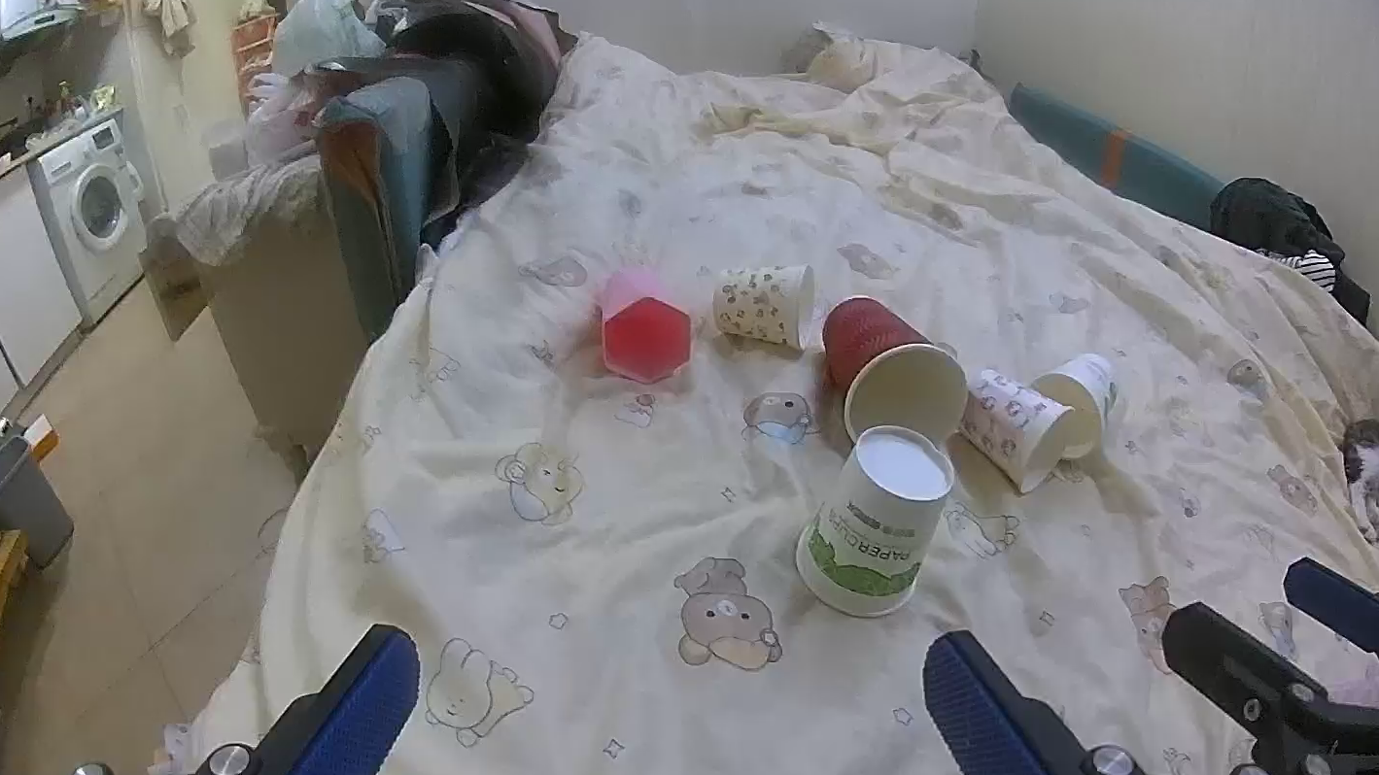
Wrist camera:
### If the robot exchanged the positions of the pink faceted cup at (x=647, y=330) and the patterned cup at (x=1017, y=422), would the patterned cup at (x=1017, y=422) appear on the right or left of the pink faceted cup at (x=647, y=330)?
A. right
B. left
B

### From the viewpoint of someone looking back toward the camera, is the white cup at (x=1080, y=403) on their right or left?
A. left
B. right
A

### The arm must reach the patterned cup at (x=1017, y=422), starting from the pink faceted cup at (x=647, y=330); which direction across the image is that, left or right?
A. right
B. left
A

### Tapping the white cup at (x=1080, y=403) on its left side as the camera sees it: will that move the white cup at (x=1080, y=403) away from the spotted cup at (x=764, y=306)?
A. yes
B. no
A

